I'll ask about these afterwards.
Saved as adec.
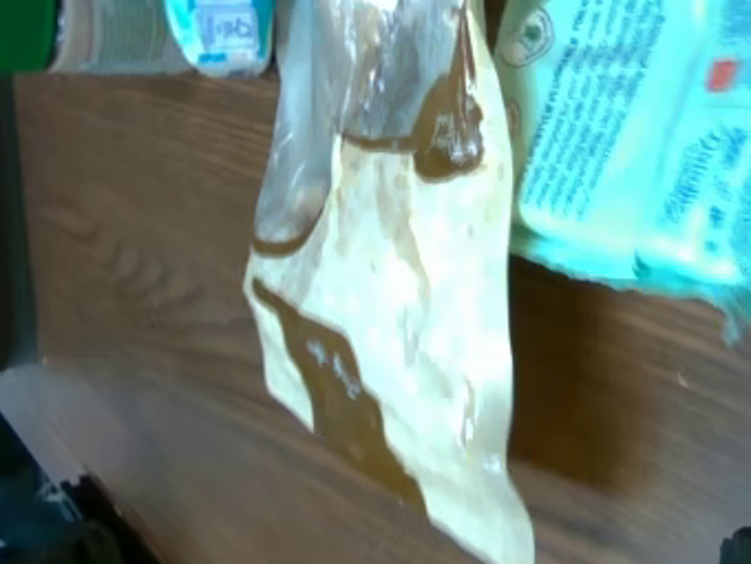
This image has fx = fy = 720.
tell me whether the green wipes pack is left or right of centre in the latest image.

Right

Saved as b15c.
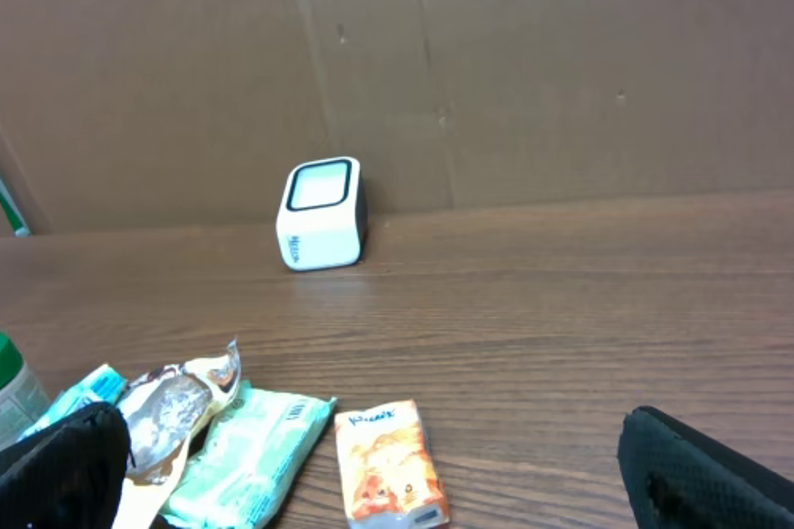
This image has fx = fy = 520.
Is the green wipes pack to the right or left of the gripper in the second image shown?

Left

